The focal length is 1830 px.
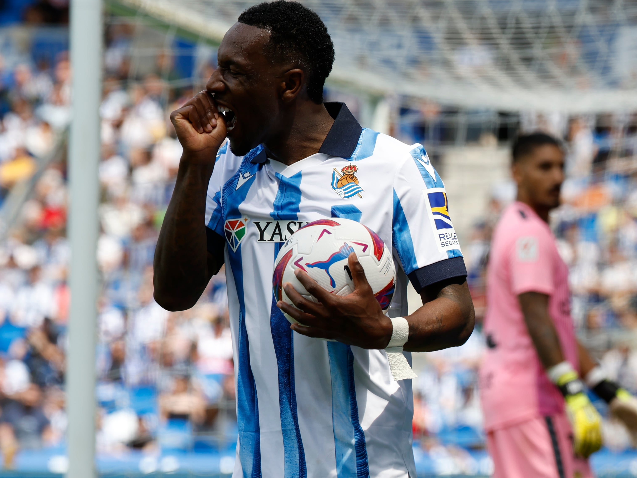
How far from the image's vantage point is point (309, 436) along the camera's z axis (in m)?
4.55

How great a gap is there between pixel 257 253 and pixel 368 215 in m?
0.34

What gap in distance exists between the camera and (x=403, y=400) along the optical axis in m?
4.73

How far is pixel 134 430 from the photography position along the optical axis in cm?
1395

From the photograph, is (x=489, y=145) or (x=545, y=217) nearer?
(x=545, y=217)

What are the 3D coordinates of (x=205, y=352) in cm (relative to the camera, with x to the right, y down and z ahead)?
(-88, 88, 1415)

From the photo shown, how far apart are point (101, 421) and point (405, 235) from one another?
10.1 meters

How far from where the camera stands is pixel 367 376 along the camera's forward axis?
4.62 meters

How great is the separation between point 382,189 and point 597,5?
944 centimetres

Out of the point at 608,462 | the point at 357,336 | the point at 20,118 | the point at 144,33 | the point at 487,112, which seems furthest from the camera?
the point at 20,118

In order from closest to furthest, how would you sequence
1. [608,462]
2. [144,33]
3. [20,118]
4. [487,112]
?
1. [608,462]
2. [487,112]
3. [144,33]
4. [20,118]

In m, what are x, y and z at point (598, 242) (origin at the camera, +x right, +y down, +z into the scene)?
(2.66, 0.04, 17.36)

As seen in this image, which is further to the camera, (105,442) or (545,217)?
(105,442)

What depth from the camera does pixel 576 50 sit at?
15356mm

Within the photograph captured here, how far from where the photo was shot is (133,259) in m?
13.4

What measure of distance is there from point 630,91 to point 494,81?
1.16 meters

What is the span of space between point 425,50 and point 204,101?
9.95 m

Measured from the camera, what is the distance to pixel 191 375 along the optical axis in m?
13.5

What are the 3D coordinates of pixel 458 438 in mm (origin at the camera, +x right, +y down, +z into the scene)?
(1164, 1649, 15157)

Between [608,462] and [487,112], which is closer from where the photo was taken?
[608,462]

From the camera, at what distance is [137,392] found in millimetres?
15701

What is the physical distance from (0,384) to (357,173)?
14223mm

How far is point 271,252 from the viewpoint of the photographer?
15.5 feet
